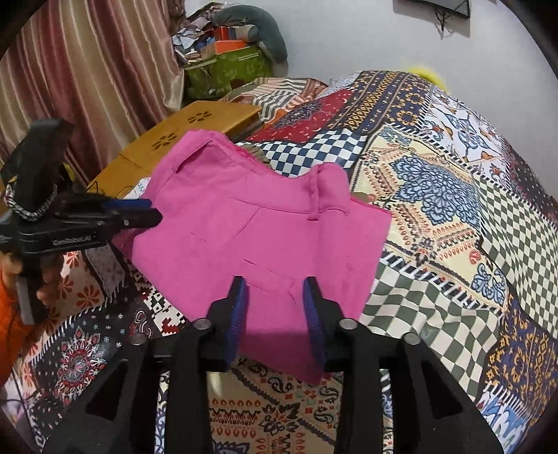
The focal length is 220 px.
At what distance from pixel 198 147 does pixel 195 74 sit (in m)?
1.364

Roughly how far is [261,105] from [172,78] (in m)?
1.059

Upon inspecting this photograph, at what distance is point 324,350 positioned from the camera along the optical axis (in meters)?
0.067

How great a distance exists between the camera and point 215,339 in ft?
0.234

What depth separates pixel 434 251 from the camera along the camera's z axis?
15.3 centimetres

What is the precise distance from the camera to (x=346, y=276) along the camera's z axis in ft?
0.411

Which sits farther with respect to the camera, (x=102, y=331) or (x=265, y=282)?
(x=102, y=331)

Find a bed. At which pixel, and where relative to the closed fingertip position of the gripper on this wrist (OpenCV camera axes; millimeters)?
(453, 217), offset (181, -51, 30)

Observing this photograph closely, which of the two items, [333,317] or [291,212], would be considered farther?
[291,212]

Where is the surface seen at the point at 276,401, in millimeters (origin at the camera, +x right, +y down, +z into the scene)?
(3, 101, 99)

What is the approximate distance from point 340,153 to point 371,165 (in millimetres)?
49

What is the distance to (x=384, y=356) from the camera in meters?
0.062

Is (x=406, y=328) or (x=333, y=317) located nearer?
(x=333, y=317)

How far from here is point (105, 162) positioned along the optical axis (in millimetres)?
1043

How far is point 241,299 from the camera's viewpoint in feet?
0.329

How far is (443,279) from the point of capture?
5.39 inches

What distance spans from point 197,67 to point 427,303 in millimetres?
1555

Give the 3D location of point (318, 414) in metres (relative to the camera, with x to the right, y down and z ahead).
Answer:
(0.029, 0.113, 0.096)
